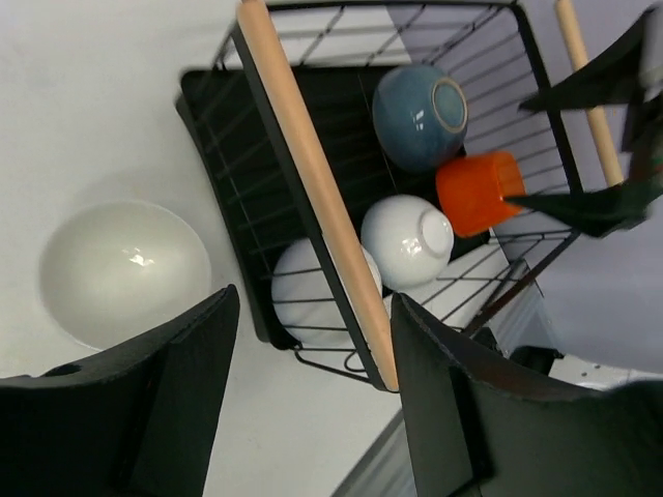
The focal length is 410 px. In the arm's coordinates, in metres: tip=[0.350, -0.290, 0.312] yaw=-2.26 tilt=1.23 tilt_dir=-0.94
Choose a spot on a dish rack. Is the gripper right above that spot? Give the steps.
Dish rack: pixel (277, 114)
Going straight down, the gripper lands at: (147, 334)
Gap right in the picture ≈ 0.015 m
Gap up in the picture ≈ 0.121 m
Picture right, in the arm's axes = (cos(yaw), sin(yaw)) = (cos(-2.26), sin(-2.26)) = (-0.636, -0.772)
Picture up, in the arm's axes = (-sin(yaw), cos(yaw)) = (0.772, -0.636)
Move = gap right × picture right + gap up × picture up = 0.015 × (-0.636, -0.772) + 0.121 × (0.772, -0.636) = (0.084, -0.089) m
Goal = tip + move = (0.350, -0.290) + (0.084, -0.089) = (0.434, -0.379) m
Length of the move = √(0.084² + (-0.089)²) = 0.122 m
Lined up (within 0.02 m)? 0.122 ≥ 0.02, so no
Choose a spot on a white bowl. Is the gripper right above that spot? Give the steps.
White bowl: pixel (125, 266)
Going straight down, the gripper lands at: (147, 334)
Gap right in the picture ≈ -0.032 m
Gap up in the picture ≈ 0.053 m
Picture right, in the arm's axes = (cos(yaw), sin(yaw)) = (cos(-2.26), sin(-2.26)) = (-0.636, -0.772)
Picture up, in the arm's axes = (-sin(yaw), cos(yaw)) = (0.772, -0.636)
Move = gap right × picture right + gap up × picture up = -0.032 × (-0.636, -0.772) + 0.053 × (0.772, -0.636) = (0.061, -0.009) m
Goal = tip + move = (0.350, -0.290) + (0.061, -0.009) = (0.411, -0.299) m
Length of the move = √(0.061² + (-0.009)²) = 0.062 m
Lined up (within 0.02 m)? 0.062 ≥ 0.02, so no
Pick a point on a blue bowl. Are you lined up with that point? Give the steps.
Blue bowl: pixel (420, 106)
Going straight down, the gripper lands at: (147, 334)
Gap right in the picture ≈ 0.249 m
Gap up in the picture ≈ 0.276 m
Picture right, in the arm's axes = (cos(yaw), sin(yaw)) = (cos(-2.26), sin(-2.26)) = (-0.636, -0.772)
Picture up, in the arm's axes = (-sin(yaw), cos(yaw)) = (0.772, -0.636)
Move = gap right × picture right + gap up × picture up = 0.249 × (-0.636, -0.772) + 0.276 × (0.772, -0.636) = (0.055, -0.368) m
Goal = tip + move = (0.350, -0.290) + (0.055, -0.368) = (0.405, -0.658) m
Length of the move = √(0.055² + (-0.368)²) = 0.372 m
Lined up (within 0.02 m)? 0.372 ≥ 0.02, so no
